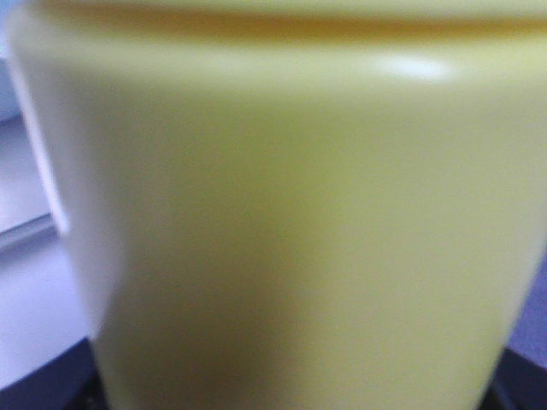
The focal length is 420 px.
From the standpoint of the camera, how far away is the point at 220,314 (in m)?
0.071

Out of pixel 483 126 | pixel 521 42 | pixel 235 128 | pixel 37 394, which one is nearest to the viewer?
pixel 37 394

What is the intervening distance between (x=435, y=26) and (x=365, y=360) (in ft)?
0.376

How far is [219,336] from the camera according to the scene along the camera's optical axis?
0.069 meters

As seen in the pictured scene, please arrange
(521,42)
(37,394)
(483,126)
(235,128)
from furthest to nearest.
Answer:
(521,42) → (483,126) → (235,128) → (37,394)

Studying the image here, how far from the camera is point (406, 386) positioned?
2.59 inches

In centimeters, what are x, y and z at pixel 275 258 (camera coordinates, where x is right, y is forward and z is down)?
(0.1, 8.6, 1.3)

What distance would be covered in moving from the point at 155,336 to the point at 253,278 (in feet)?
0.067

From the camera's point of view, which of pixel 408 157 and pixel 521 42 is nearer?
pixel 408 157

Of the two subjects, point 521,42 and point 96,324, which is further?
point 521,42

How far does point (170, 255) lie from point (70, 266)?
208 mm

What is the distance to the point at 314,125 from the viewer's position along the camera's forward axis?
0.089 meters

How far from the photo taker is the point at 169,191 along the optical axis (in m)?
0.083

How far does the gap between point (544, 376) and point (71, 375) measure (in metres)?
0.074

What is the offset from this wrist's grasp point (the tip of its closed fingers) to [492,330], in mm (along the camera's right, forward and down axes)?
(77, 38, 17)

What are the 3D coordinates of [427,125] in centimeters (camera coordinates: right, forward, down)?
(3.6, 9.8, -1.6)

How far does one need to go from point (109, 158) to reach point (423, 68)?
0.276 feet

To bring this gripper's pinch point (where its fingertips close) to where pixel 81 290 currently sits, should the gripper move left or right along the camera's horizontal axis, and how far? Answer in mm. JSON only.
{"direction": "left", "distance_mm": 49}

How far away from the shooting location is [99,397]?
0.209 ft

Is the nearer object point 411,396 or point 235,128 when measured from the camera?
point 411,396

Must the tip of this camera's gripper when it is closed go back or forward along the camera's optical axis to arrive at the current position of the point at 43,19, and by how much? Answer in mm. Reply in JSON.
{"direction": "forward", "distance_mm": 33}

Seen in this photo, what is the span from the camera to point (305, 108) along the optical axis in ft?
0.296

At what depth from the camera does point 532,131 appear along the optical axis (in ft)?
0.414

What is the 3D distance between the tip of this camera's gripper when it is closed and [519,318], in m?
0.131

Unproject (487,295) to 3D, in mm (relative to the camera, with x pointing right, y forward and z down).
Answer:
(68, 133, 31)

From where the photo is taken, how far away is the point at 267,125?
3.47 inches
